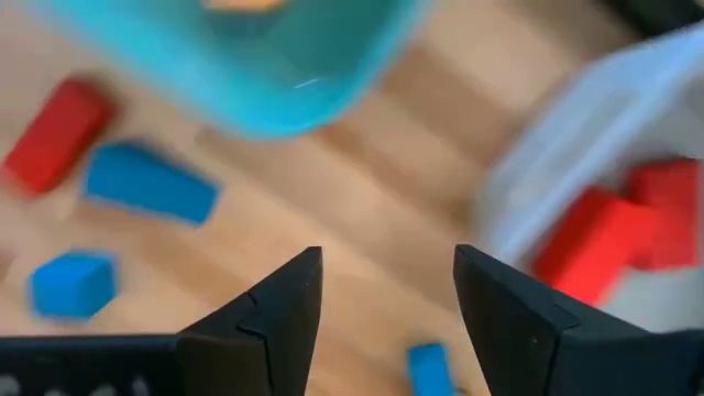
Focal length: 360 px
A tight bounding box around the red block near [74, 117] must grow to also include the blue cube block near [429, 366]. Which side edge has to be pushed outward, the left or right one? Right
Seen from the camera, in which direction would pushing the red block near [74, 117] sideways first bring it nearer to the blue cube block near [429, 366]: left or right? Right
